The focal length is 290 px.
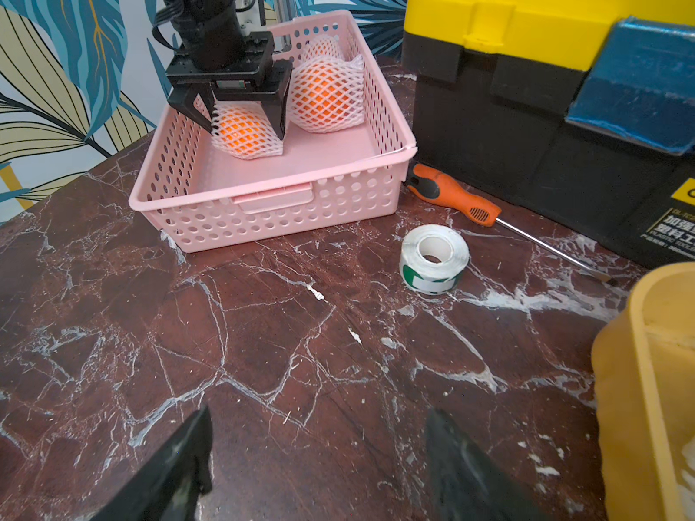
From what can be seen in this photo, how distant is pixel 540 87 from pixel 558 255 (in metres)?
0.14

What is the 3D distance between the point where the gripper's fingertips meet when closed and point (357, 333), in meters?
0.16

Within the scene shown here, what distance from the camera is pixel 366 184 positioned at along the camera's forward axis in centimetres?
27.1

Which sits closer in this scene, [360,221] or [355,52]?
[360,221]

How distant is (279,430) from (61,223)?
39.1 centimetres

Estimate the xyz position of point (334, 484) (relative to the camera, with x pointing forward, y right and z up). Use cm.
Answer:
(19.7, -1.0, -13.9)

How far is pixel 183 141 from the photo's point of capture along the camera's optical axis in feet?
1.12

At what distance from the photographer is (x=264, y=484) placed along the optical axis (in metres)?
0.20

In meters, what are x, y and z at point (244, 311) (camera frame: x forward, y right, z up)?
(0.268, -0.099, -0.045)

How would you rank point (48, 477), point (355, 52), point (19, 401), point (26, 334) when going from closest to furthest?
1. point (48, 477)
2. point (19, 401)
3. point (26, 334)
4. point (355, 52)

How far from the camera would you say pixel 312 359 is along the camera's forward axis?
24.2cm

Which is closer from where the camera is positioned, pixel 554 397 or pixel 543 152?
pixel 554 397

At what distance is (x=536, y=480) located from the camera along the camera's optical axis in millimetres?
198

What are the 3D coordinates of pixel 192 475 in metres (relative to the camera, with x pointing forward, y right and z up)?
(0.079, -0.044, -0.056)

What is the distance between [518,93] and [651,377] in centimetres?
18.5

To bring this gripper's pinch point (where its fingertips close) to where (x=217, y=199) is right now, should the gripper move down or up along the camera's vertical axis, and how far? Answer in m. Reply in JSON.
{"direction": "up", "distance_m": 0.098}

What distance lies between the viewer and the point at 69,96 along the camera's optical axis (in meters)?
0.40

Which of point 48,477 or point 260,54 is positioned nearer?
point 48,477

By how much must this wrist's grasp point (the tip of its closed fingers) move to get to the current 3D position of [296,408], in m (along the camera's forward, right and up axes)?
(0.127, -0.030, -0.056)

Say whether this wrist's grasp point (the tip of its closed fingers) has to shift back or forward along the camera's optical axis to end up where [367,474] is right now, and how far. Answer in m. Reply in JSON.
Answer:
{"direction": "forward", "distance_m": 0.105}

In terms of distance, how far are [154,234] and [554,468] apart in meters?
0.41

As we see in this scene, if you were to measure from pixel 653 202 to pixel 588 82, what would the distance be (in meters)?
0.10

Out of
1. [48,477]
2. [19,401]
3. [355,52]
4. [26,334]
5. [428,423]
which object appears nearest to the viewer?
[428,423]

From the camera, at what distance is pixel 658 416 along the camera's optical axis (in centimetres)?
15.5

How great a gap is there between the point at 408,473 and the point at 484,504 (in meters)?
0.16

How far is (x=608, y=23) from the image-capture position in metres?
0.18

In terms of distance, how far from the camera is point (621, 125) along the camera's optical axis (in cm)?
20.7
